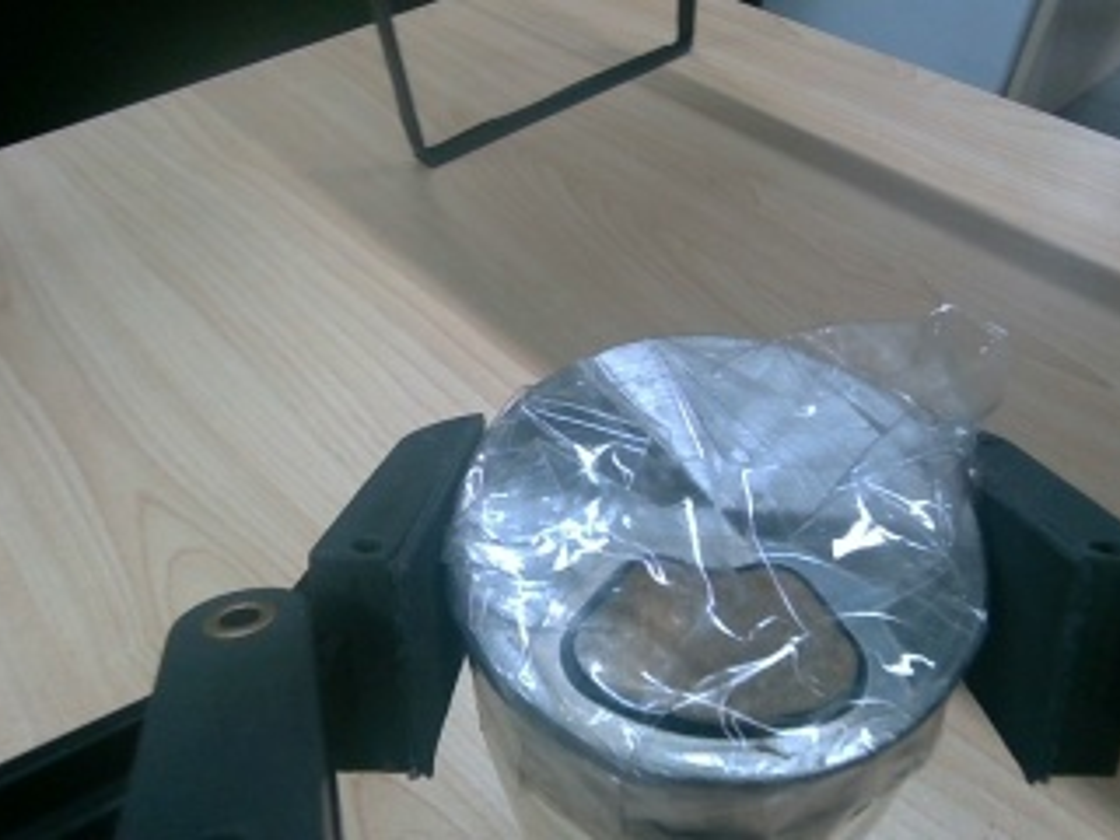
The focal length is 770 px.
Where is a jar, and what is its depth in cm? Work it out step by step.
Location: (729, 526)
Endpoints: (449, 572), (985, 572)
Apparent span = 985 - 449 = 536 px
Physical span: about 5.8 cm
Depth = focal length * physical span / apparent span = 770 * 5.8 / 536 = 8.3 cm
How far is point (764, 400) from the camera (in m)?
0.096
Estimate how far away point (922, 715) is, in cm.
7.2
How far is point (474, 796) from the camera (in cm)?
25.2
